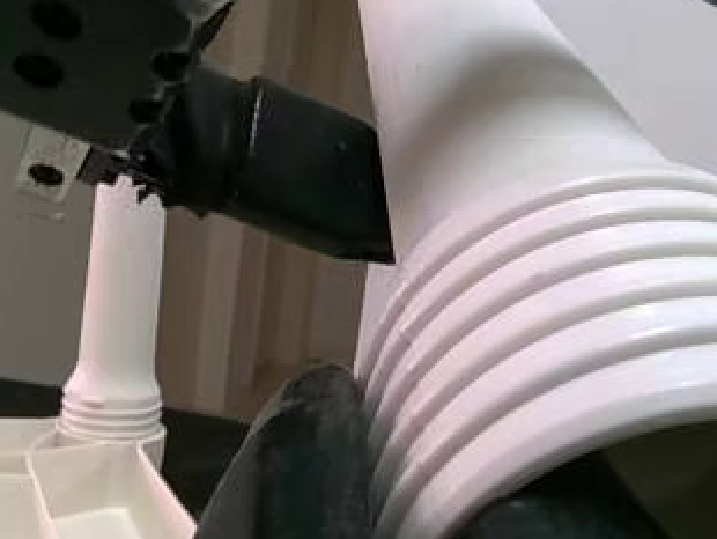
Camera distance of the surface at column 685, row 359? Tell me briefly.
The z-distance from the camera to the surface at column 685, row 359 is 2.4 in.
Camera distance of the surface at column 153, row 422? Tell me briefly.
The z-distance from the camera to the surface at column 153, row 422 is 18.3 in.
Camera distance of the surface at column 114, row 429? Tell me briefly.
The z-distance from the camera to the surface at column 114, row 429 is 17.4 in.
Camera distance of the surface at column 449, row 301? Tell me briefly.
The z-distance from the camera to the surface at column 449, row 301 is 3.0 in.
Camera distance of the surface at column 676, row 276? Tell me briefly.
The z-distance from the camera to the surface at column 676, row 276 is 2.6 in.
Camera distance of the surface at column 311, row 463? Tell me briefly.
The z-distance from the camera to the surface at column 311, row 463 is 2.5 in.
